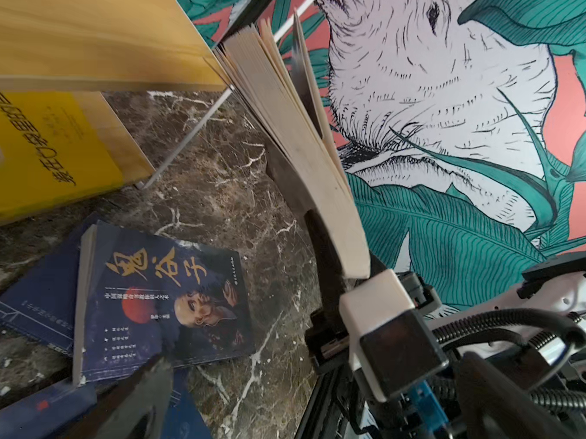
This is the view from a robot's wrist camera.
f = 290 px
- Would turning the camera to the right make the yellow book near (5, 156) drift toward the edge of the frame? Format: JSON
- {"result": "yes"}
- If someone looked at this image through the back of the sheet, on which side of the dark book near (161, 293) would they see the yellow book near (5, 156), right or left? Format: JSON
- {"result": "right"}
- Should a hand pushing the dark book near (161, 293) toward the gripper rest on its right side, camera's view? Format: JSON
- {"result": "no"}
